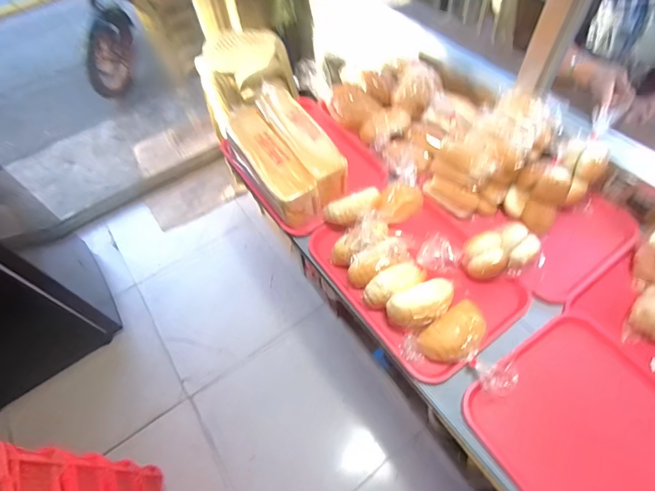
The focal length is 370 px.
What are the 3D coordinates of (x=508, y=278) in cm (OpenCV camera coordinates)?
(37.8, 6.8, 77.4)

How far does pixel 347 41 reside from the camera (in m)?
1.381

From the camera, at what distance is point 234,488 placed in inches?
49.84

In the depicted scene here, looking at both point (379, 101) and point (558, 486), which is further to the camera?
point (379, 101)

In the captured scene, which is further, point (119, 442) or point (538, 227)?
point (119, 442)

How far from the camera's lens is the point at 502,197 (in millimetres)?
831

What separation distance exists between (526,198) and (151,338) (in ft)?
4.687

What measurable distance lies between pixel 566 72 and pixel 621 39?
0.157 meters

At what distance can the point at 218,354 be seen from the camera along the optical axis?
1.484 meters

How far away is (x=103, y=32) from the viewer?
88.20 inches

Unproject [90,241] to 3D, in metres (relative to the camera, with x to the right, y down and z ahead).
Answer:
(-1.138, -0.021, 1.778)

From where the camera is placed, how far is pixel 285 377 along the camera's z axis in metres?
1.442

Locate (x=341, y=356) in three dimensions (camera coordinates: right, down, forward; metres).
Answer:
(0.053, 0.434, 1.454)

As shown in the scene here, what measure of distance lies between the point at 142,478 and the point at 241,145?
41.36 inches

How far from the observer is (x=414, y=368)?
707 millimetres

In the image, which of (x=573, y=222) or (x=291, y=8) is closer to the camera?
(x=573, y=222)

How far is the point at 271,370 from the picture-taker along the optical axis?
1.449 m

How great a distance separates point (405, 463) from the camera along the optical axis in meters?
1.260

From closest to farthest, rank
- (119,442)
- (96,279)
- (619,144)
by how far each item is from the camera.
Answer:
1. (619,144)
2. (119,442)
3. (96,279)

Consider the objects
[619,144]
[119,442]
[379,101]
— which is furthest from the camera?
[119,442]

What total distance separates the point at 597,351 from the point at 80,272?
1.856 metres

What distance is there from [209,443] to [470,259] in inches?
45.12

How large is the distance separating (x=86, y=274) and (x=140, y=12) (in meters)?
1.595
